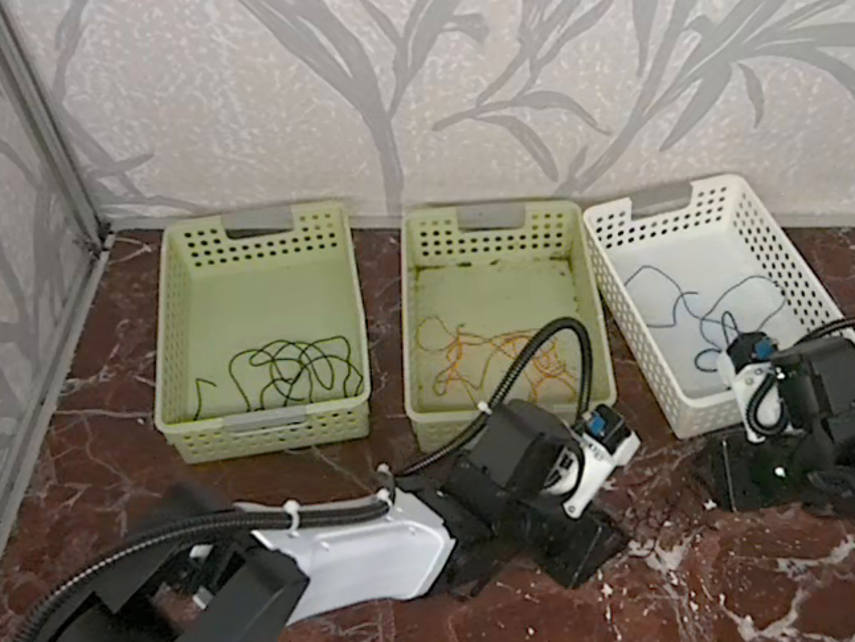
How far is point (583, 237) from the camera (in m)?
1.112
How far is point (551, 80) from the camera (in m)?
1.125
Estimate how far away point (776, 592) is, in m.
0.929
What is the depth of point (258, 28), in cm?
106.3
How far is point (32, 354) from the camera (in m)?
1.149
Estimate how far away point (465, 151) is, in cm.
120.0
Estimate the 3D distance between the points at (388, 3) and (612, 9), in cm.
24.1
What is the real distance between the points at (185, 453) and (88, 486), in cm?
10.9
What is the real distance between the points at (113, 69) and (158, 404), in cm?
40.1
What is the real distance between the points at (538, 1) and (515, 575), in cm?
59.5
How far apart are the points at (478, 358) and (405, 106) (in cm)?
31.0
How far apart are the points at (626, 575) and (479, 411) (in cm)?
29.2
